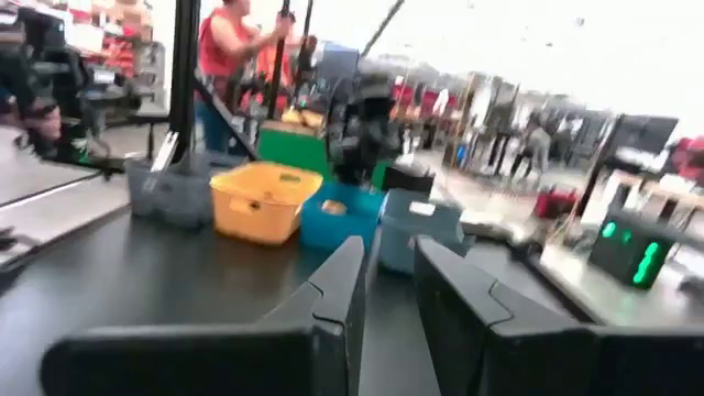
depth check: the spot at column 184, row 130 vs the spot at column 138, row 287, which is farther the spot at column 184, row 130
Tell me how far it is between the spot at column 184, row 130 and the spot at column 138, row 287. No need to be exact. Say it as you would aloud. forty-four centimetres
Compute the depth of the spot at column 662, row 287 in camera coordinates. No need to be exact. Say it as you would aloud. three hundred six centimetres
